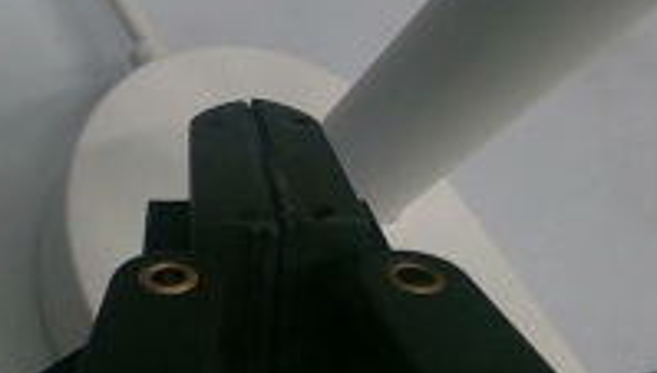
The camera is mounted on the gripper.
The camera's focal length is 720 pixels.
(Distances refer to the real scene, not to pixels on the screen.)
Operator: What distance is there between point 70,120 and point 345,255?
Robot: About 0.122 m
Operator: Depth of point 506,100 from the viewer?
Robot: About 0.109 m
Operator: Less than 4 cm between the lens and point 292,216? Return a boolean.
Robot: False
